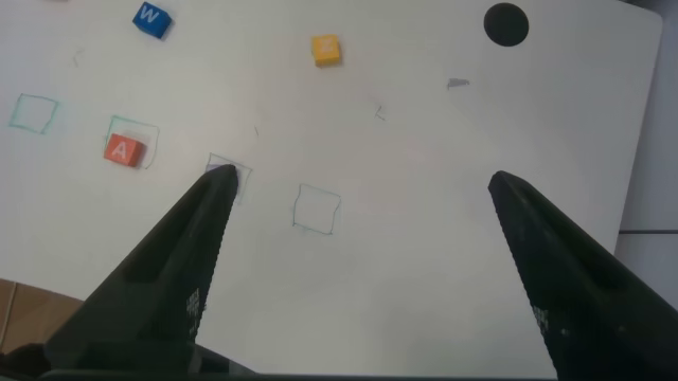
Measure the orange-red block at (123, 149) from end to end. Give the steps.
Actual size ≈ 3.6 cm
Edges: (107, 144), (139, 155)
Size in the image = √((139 - 107)² + (155 - 144)²) = 34 px
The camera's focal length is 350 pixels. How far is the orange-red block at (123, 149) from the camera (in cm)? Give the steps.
Distance from the camera = focal length · actual size / size in the image = 350 · 3.6 / 34 = 37.1 cm
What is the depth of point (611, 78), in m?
0.436
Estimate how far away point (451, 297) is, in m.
0.400
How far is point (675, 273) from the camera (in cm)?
36.7
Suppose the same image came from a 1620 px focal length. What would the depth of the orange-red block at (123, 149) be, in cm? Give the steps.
Distance from the camera = focal length · actual size / size in the image = 1620 · 3.6 / 34 = 171.5 cm
